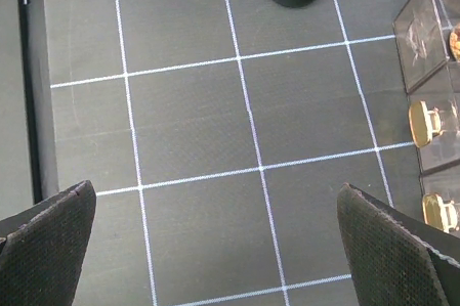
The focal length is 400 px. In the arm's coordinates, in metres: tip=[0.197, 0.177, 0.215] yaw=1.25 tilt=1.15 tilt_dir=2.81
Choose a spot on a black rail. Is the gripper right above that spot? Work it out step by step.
Black rail: pixel (32, 55)
Going straight down, the gripper lands at: (207, 231)
Gap right in the picture ≈ -0.173 m
Gap up in the picture ≈ 0.165 m
Picture right, in the arm's axes = (cos(yaw), sin(yaw)) = (cos(1.25), sin(1.25)) = (0.315, 0.949)
Picture up, in the arm's axes = (-sin(yaw), cos(yaw)) = (-0.949, 0.315)
Move = gap right * picture right + gap up * picture up = -0.173 * (0.315, 0.949) + 0.165 * (-0.949, 0.315) = (-0.211, -0.112) m
New position = tip + move = (0.197, 0.177) + (-0.211, -0.112) = (-0.014, 0.065) m
Distance to move = sqrt((-0.211)^2 + (-0.112)^2) = 0.239 m
Lined up (within 0.02 m)? 0.239 >= 0.02, so no
